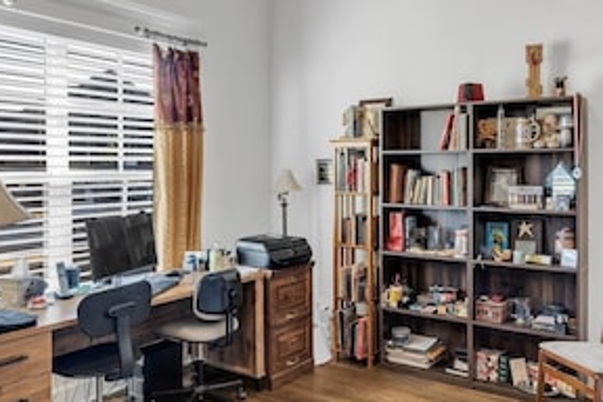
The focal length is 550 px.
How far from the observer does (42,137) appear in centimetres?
321

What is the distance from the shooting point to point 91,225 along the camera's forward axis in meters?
2.98

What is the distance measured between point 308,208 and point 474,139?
1.48m

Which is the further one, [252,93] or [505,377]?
[252,93]

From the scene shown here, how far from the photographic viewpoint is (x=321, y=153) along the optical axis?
4.36 metres

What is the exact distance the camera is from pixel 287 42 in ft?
14.9

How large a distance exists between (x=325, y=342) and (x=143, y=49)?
256 cm

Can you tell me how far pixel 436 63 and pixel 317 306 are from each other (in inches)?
81.9

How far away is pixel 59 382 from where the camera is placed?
3240 mm

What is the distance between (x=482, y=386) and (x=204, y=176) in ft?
7.74

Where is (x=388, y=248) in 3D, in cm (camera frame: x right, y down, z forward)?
(63, 34, 392)

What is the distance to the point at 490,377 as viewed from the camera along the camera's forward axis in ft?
11.5

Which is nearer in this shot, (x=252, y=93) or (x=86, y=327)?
(x=86, y=327)

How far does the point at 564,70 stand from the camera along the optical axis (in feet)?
11.0

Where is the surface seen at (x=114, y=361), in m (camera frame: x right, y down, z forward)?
(-0.90, 0.77, 2.64)

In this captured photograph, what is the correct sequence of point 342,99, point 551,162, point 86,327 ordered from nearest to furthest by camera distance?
point 86,327 < point 551,162 < point 342,99

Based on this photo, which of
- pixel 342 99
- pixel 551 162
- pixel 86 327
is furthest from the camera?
pixel 342 99

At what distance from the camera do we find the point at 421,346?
12.3 ft

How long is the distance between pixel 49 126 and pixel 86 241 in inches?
28.6

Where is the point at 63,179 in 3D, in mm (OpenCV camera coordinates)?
(-1417, -133, 3286)

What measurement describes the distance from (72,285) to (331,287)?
1.99 meters

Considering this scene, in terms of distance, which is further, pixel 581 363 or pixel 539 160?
pixel 539 160

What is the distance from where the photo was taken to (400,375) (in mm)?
3734
